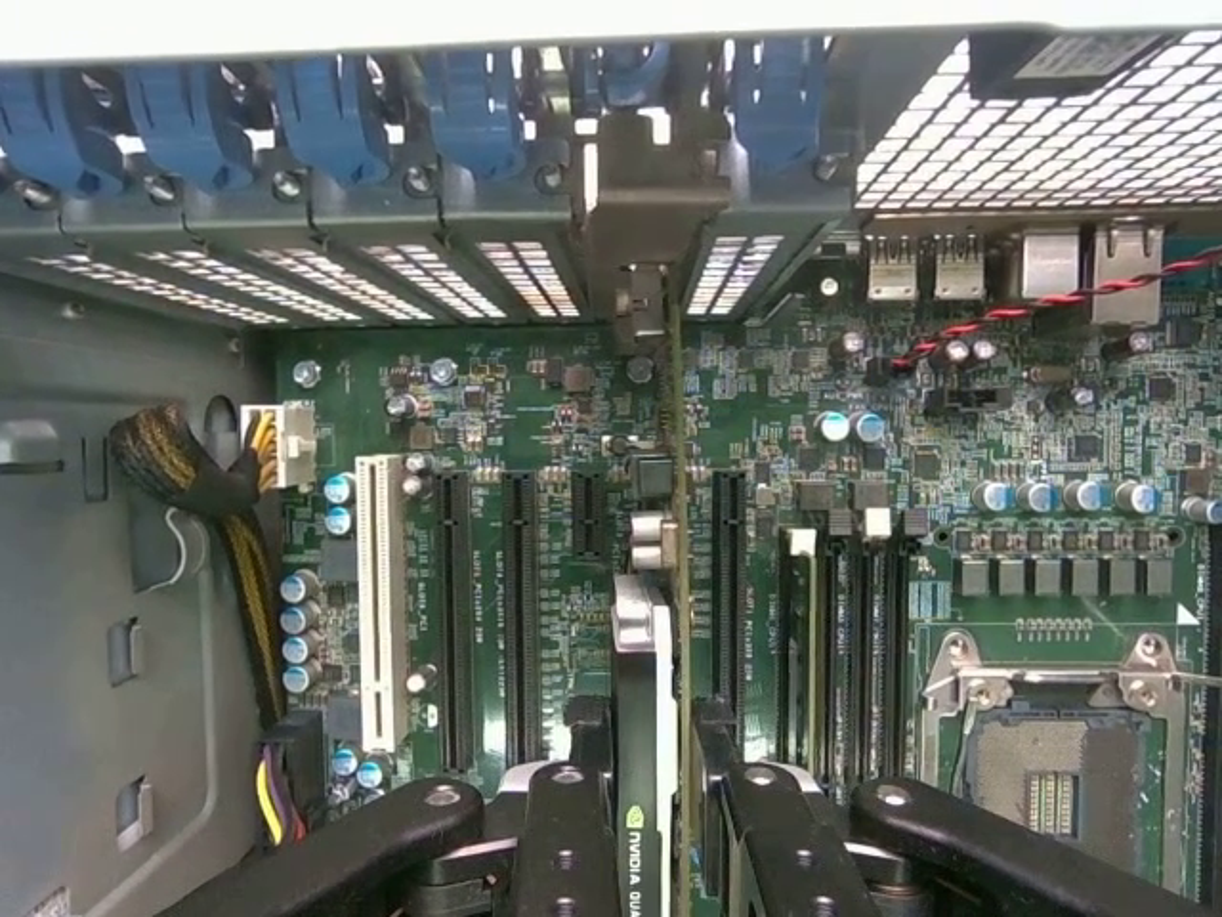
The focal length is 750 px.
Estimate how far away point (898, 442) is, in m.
0.220
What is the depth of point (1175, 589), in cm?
21.7
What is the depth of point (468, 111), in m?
0.101
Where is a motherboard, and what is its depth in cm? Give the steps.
Position in the image: (944, 558)
Endpoints: (284, 537), (1207, 586)
Apparent size = sqrt((1207 - 284)^2 + (586 - 537)^2) = 924 px
Actual size ≈ 27.5 cm
Distance = focal length * actual size / apparent size = 750 * 27.5 / 924 = 22.3 cm
